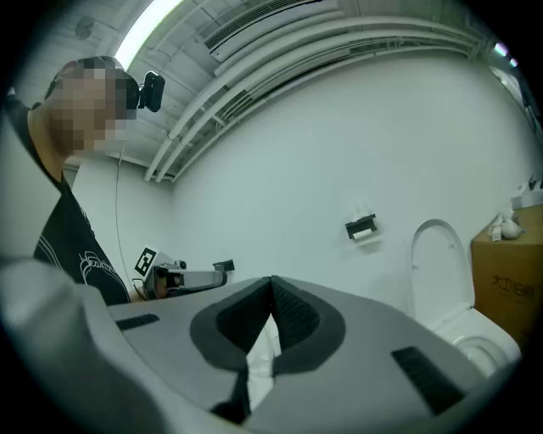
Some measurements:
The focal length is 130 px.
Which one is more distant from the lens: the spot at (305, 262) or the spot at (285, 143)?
the spot at (285, 143)

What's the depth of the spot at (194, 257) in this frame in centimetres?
approximately 139.4 cm

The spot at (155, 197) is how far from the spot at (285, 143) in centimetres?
approximately 208.0 cm

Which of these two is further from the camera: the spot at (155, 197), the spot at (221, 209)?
the spot at (155, 197)

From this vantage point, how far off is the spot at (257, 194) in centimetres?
approximately 106.5 cm

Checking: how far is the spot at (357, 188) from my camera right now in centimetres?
approximately 72.6 cm

